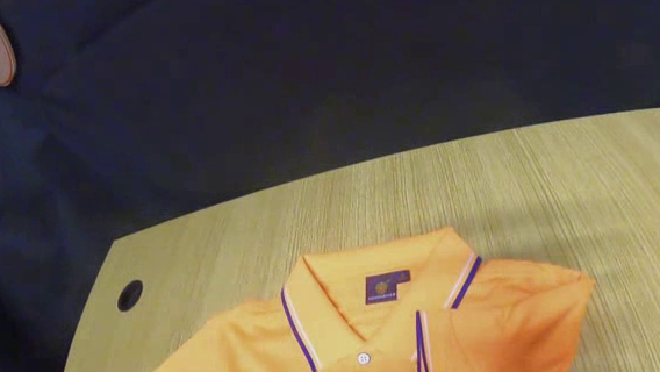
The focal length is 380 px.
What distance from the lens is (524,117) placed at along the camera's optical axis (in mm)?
380

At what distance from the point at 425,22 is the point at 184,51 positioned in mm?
231

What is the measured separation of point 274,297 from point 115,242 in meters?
0.423

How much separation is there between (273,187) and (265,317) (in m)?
0.221

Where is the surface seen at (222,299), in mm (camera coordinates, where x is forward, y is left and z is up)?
(371, 118, -131)

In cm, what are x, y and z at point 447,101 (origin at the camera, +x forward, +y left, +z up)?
(37.7, -12.1, 10.5)

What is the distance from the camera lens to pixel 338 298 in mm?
308

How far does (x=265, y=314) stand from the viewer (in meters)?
0.323

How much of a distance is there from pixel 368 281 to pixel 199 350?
19.0cm

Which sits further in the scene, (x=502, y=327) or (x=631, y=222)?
(x=631, y=222)

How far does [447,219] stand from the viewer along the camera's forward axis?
337 mm

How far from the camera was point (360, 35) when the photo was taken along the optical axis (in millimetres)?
322

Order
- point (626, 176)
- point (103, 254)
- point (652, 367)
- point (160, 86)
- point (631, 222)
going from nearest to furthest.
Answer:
point (652, 367)
point (631, 222)
point (626, 176)
point (160, 86)
point (103, 254)

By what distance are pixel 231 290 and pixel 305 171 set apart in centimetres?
18.7

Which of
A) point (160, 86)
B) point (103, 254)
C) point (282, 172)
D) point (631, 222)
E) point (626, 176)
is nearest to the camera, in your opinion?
point (631, 222)

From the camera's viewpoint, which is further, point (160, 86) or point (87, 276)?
point (87, 276)

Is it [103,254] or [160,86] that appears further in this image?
[103,254]

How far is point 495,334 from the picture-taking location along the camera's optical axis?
0.220 m

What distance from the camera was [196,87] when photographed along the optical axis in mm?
373

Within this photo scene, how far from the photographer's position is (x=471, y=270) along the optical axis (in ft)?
0.889

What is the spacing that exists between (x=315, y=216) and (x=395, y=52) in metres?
0.214

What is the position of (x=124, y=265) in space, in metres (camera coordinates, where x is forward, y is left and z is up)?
(0.522, 0.333, -0.125)

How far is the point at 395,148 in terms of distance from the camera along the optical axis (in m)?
0.435
